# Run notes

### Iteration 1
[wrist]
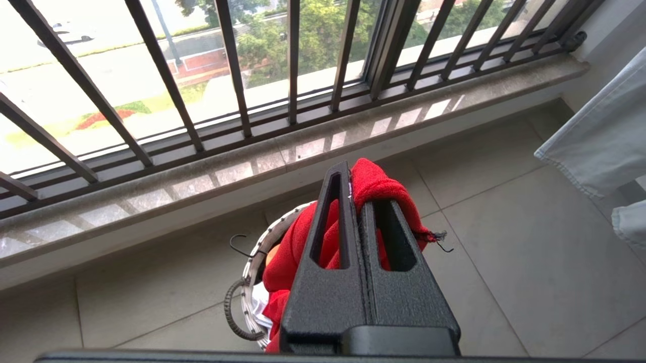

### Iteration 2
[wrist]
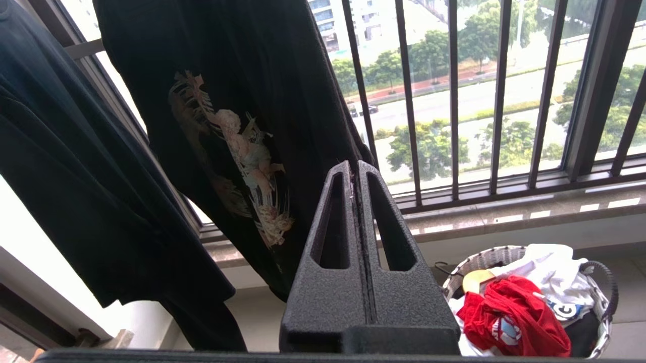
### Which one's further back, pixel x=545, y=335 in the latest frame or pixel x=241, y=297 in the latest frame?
pixel x=241, y=297 in the latest frame

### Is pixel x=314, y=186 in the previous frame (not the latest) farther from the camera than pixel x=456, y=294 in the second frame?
yes

